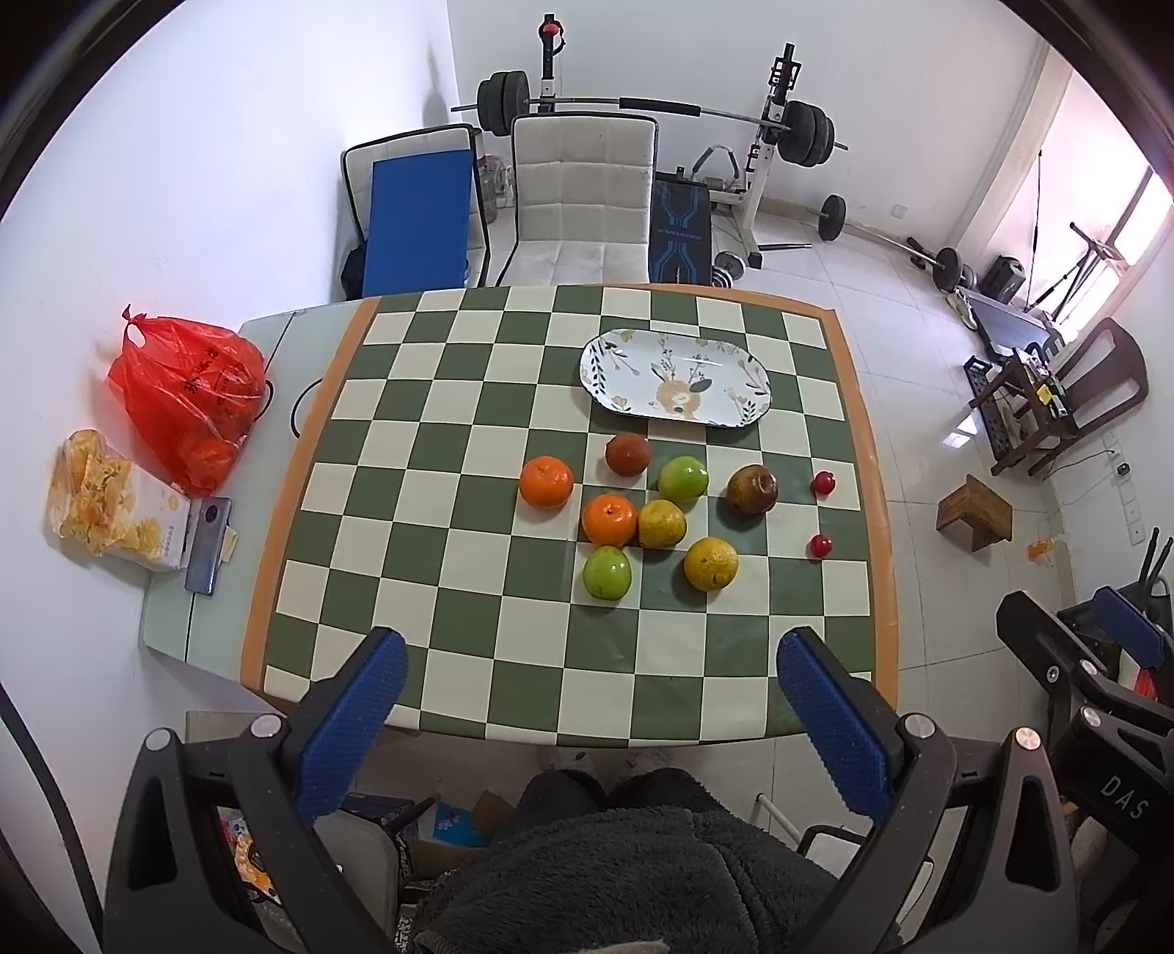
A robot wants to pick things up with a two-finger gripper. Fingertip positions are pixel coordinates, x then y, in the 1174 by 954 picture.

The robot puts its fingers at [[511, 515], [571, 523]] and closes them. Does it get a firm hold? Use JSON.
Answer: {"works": false, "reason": "misses"}

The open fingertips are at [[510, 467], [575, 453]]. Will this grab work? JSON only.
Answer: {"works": false, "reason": "slips"}

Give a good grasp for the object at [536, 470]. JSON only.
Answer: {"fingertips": [[514, 492], [580, 481]]}

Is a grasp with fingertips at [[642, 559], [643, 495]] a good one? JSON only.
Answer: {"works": true}

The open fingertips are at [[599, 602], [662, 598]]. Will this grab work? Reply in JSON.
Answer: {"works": false, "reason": "finger_hits_object"}

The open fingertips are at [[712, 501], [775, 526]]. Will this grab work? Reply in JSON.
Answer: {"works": false, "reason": "slips"}

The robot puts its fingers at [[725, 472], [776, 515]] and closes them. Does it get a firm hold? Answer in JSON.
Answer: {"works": true}

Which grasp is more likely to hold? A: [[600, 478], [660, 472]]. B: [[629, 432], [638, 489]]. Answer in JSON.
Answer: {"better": "B", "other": "slips"}

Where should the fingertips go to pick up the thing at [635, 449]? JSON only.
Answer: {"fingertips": [[597, 463], [656, 455]]}

